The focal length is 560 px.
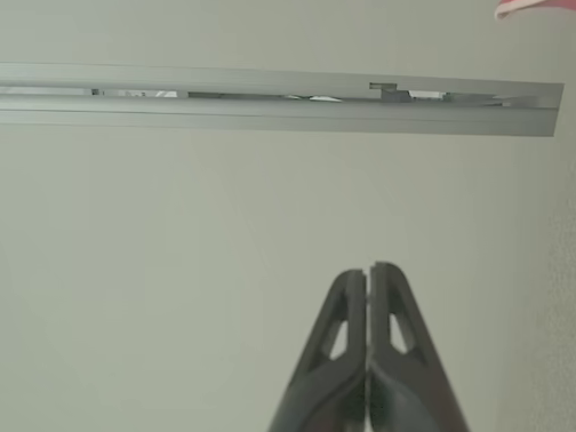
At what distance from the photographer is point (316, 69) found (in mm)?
635

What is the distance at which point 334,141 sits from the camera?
0.670 meters

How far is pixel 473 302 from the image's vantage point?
0.770 meters

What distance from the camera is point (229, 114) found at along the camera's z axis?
0.666 metres

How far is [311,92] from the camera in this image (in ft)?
2.129

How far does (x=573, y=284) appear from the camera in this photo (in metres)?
0.340

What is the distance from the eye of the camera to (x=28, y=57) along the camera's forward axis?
0.660m

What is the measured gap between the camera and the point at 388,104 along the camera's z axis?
0.646 meters

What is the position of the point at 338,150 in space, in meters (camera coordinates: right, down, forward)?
(0.060, -0.078, 0.675)

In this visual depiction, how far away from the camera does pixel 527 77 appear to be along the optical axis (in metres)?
0.614

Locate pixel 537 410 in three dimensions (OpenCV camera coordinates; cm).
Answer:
(18.2, 14.3, 40.2)
